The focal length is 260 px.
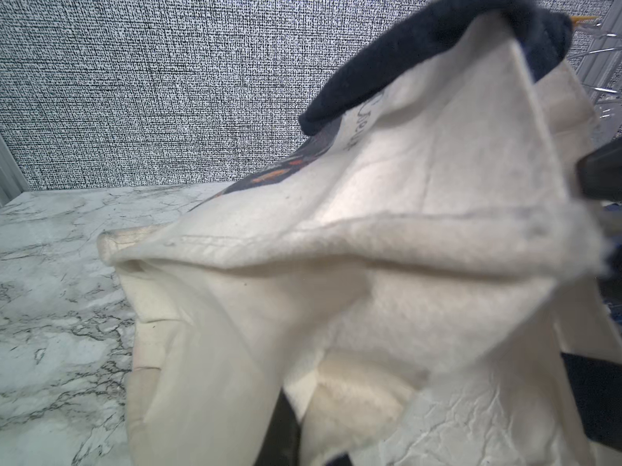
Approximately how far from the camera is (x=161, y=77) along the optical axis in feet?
1.46

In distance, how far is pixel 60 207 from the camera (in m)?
0.40

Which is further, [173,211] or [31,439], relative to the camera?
[173,211]

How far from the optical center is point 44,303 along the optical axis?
0.841ft

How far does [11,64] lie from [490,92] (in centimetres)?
64.4

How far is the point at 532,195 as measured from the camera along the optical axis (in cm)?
5.3

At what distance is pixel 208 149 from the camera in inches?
20.46

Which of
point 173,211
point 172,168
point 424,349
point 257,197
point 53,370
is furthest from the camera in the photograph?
point 172,168

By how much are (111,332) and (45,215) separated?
0.948 feet

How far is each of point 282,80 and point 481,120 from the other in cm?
50.3

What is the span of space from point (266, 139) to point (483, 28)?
1.655 ft

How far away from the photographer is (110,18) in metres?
0.39

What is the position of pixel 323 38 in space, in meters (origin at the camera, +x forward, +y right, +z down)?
(0.479, 0.021, -0.330)

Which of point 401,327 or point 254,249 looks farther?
point 254,249

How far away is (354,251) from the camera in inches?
2.62

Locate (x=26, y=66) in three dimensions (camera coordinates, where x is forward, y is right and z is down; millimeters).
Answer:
(393, -453, -248)

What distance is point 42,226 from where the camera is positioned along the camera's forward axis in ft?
1.18

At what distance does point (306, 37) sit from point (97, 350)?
1.731ft

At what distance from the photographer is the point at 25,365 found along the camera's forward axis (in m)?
0.21

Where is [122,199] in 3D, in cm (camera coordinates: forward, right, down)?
(43.0, -32.5, -5.3)

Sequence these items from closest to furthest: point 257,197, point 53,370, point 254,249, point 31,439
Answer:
point 254,249 → point 257,197 → point 31,439 → point 53,370

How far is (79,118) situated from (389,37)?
58.2cm

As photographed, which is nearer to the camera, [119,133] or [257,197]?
[257,197]
